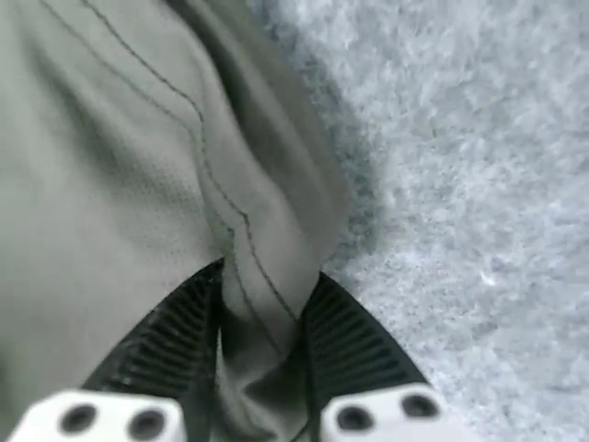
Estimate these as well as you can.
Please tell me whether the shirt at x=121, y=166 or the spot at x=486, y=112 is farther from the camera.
The shirt at x=121, y=166

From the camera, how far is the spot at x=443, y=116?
98mm

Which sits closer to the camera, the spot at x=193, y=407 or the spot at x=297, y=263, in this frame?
The spot at x=193, y=407

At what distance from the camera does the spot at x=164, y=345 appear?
91mm

